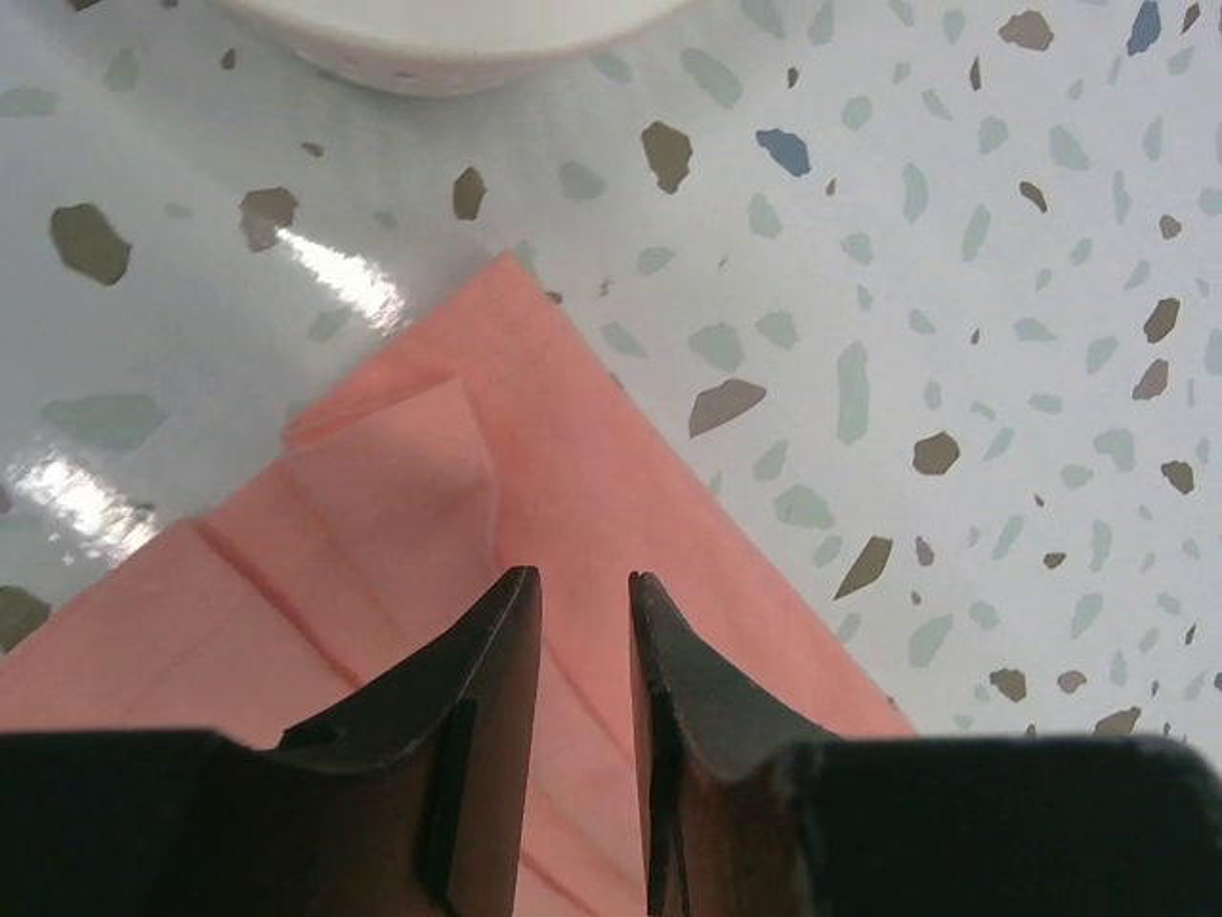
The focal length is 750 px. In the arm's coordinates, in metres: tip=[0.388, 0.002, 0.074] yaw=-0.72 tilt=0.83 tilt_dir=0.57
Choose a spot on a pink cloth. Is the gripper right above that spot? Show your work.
Pink cloth: at (482, 449)
Going straight down, the gripper lands at: (525, 541)
Error right in the picture: about -0.012 m
Error up in the picture: about 0.026 m
Picture right, in the arm's axes = (cos(yaw), sin(yaw)) = (cos(-0.72), sin(-0.72)) = (0.752, -0.659)
Picture up, in the arm's axes = (-sin(yaw), cos(yaw)) = (0.659, 0.752)
Move = error right * picture right + error up * picture up = -0.012 * (0.752, -0.659) + 0.026 * (0.659, 0.752) = (0.008, 0.027) m
New position = tip + move = (0.388, 0.002) + (0.008, 0.027) = (0.396, 0.029) m
Distance to move = sqrt(0.008^2 + 0.027^2) = 0.028 m
Lined up (within 0.02 m)? 0.028 >= 0.02, so no
